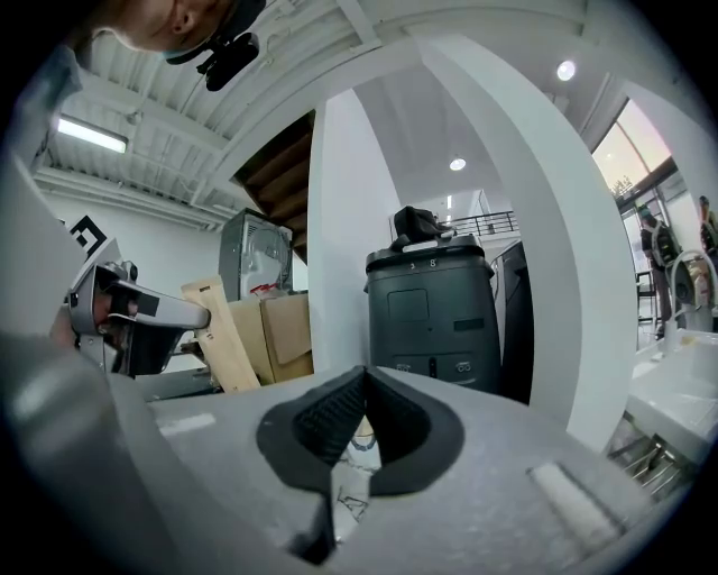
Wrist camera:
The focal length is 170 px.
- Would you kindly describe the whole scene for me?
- This is a wide fisheye view of an indoor space with white walls and exposed ceiling beams, with a gripper in the foreground. A large dark container stands near the middle, with cardboard and a light wooden piece to its left. Part of a person's face is visible at the top left, and other people stand near tall windows on the right.
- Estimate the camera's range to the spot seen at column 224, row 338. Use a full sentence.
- The z-distance from the camera to the spot seen at column 224, row 338 is 0.16 m.
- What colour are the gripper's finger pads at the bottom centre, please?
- The gripper's finger pads are black.
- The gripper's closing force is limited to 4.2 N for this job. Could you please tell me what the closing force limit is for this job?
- The closing force limit is 4.2 N.
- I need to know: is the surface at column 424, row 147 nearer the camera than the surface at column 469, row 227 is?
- yes
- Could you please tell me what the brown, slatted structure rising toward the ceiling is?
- A staircase
